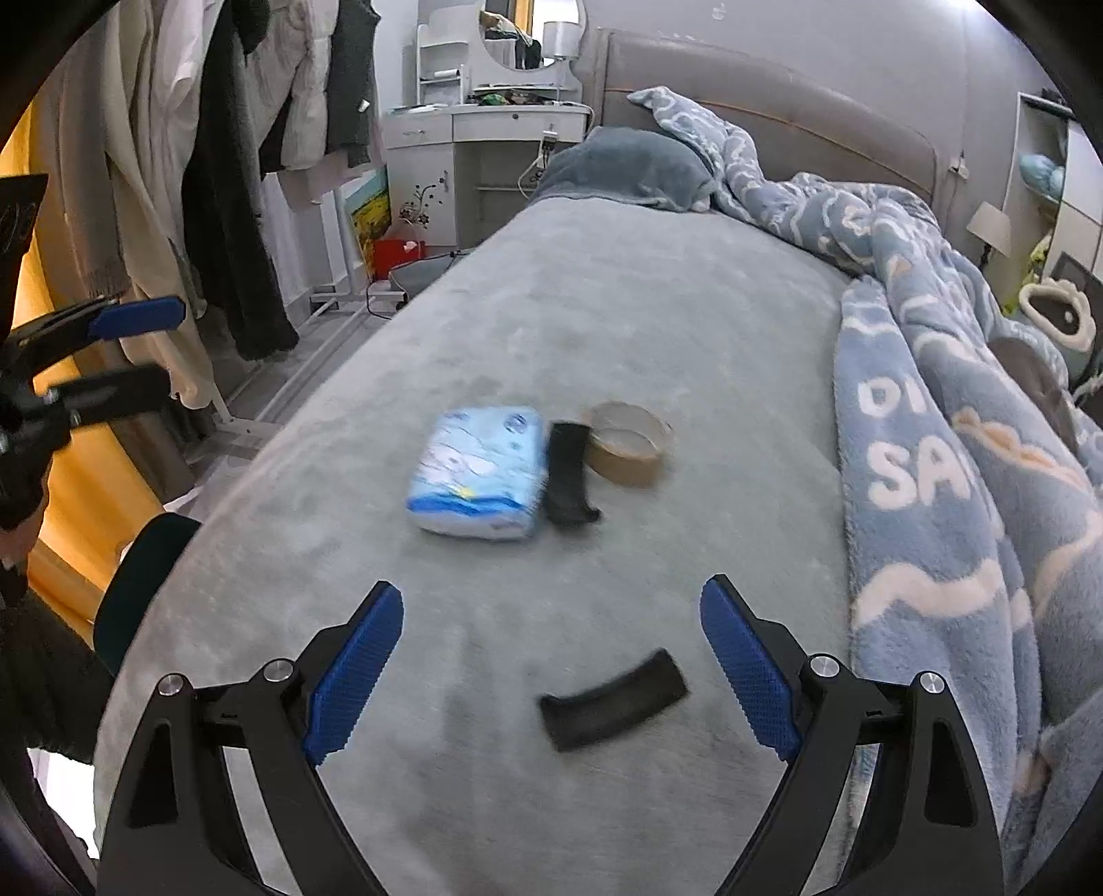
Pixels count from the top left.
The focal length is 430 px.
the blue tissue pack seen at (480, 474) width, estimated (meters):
0.060
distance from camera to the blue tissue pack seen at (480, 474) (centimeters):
19.5
